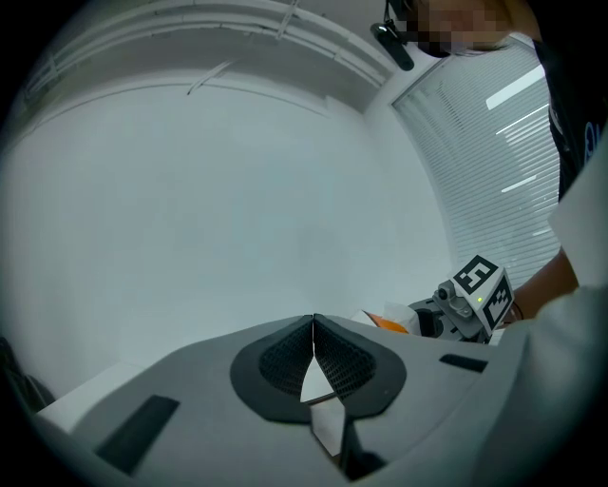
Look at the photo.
Which is farther out, the packet located at (386, 321) or pixel (326, 245)?

pixel (326, 245)

Which is farther out, pixel (242, 299) or pixel (292, 333)?

pixel (242, 299)

Which is farther out, pixel (372, 210) or pixel (267, 236)?

pixel (372, 210)

